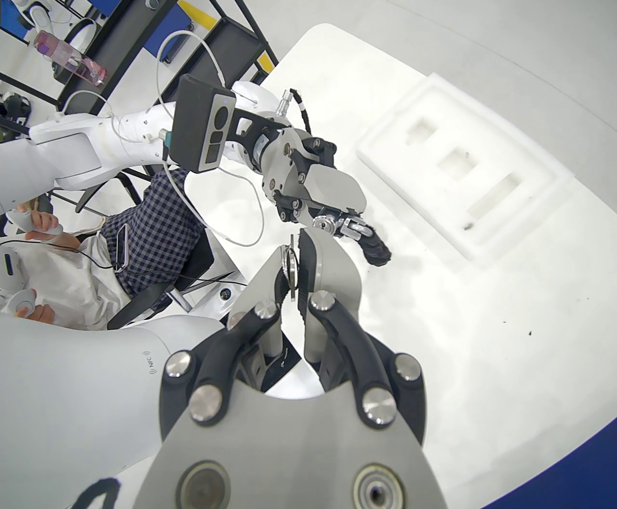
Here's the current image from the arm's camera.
[request] Which is nearest the camera out of pixel (131, 272) and pixel (408, 265)?
[reply] Pixel (408, 265)
[request] how far away is pixel (504, 332) from the camera in this shot
[reply] Approximately 0.372 m
[request] Which of pixel (255, 377) and pixel (477, 365) is at the front, depth-wise?
[reply] Pixel (255, 377)
[request] Please determine whether pixel (354, 29) is closer to the camera than pixel (348, 372). Return a boolean.
[reply] False
[request] Next, the distance between pixel (504, 332) and pixel (477, 365).
[reply] Approximately 0.075 m
